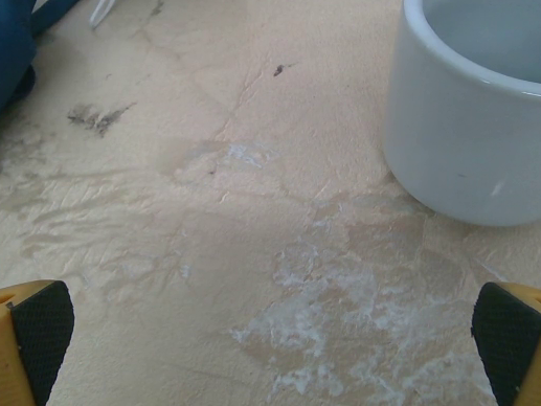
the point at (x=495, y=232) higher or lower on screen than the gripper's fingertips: higher
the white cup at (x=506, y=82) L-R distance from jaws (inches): right by 2
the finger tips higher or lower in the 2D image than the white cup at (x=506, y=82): lower
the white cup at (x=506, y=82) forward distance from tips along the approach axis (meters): 0.03
